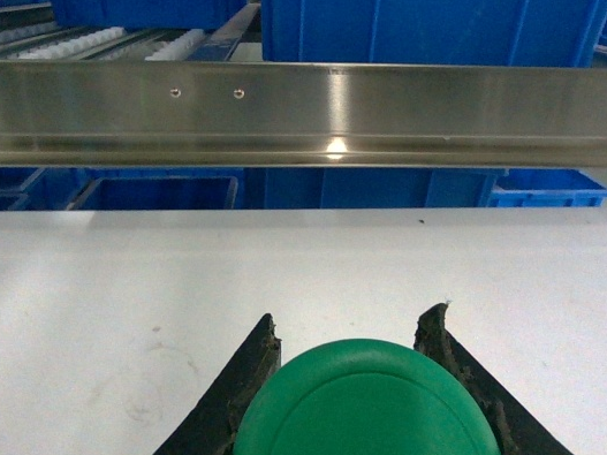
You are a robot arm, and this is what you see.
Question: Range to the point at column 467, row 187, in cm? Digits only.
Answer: 80

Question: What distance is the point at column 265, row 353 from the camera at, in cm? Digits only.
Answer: 8

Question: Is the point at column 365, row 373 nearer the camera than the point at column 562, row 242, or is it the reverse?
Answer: point at column 365, row 373

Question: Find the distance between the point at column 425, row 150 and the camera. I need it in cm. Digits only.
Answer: 44

